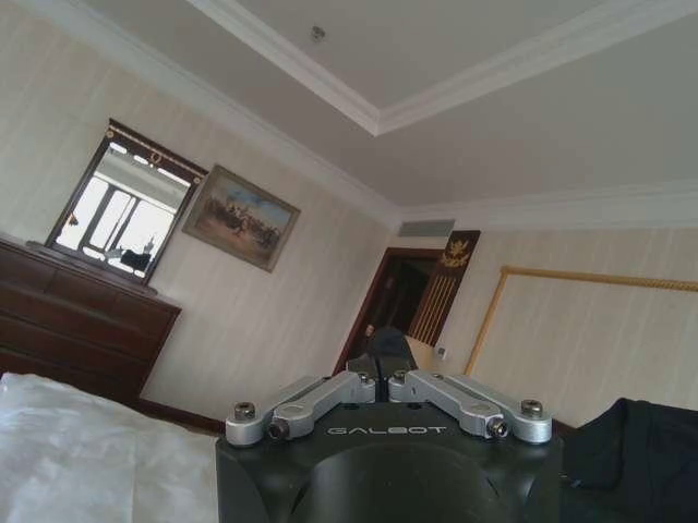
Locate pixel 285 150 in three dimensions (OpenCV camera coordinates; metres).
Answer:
(-0.560, -0.998, 3.683)

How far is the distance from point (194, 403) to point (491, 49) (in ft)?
10.548

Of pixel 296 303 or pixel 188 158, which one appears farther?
pixel 296 303

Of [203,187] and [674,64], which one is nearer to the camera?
[674,64]

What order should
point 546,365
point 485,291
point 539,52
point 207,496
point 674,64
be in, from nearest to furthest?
point 207,496 < point 674,64 < point 539,52 < point 546,365 < point 485,291

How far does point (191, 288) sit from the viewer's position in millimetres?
3399

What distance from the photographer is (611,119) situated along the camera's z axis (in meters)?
1.908

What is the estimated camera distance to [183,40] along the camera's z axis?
9.234 feet

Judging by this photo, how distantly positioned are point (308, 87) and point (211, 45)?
0.681m

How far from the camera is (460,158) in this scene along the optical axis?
2.804m

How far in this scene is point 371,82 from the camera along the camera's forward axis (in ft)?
8.543

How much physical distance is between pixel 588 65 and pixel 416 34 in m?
0.808

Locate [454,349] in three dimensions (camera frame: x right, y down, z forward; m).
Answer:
(0.697, 0.553, 2.894)

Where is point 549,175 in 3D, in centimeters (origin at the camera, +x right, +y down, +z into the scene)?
(119.5, -55.0, 257.7)

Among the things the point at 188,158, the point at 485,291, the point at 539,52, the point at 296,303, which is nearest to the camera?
the point at 539,52

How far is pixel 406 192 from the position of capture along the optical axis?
375.7 centimetres

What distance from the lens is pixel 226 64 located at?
287.9cm

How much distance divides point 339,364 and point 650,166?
9.217 feet

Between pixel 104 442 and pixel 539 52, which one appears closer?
pixel 104 442

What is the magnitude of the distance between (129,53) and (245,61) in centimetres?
100.4

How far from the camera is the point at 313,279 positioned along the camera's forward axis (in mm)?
3888

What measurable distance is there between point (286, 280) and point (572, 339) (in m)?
2.316

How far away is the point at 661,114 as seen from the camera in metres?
1.772
